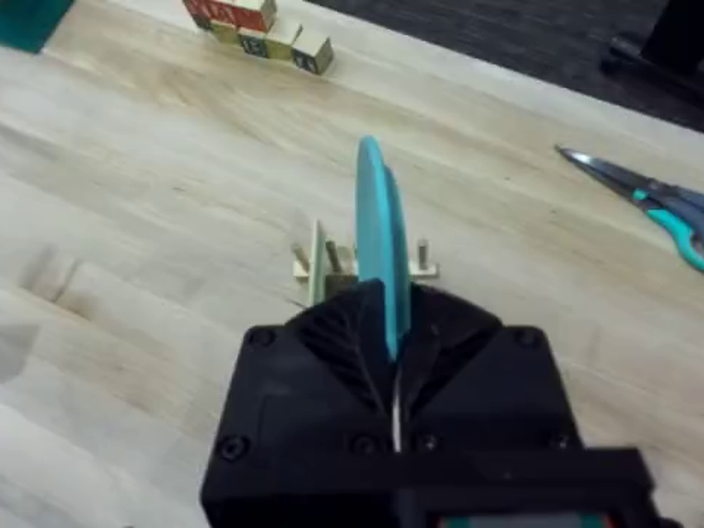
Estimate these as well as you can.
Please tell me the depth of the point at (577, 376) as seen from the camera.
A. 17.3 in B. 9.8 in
A
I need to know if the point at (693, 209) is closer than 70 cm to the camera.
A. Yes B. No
A
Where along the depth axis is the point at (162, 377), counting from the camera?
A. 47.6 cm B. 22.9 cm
A
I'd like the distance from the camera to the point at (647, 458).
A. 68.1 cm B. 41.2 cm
B
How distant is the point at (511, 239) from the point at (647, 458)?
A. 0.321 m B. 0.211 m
B
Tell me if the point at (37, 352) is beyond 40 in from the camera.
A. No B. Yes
A
